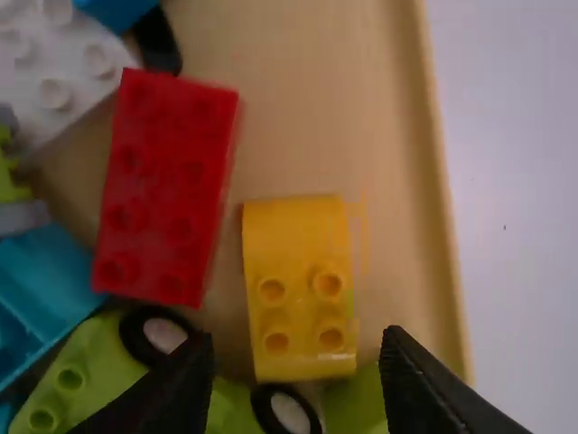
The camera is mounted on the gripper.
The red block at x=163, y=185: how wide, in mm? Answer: Approximately 33 millimeters.
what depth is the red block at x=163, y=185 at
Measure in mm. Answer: Approximately 99 millimeters.
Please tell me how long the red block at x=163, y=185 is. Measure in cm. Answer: Approximately 6.4 centimeters.
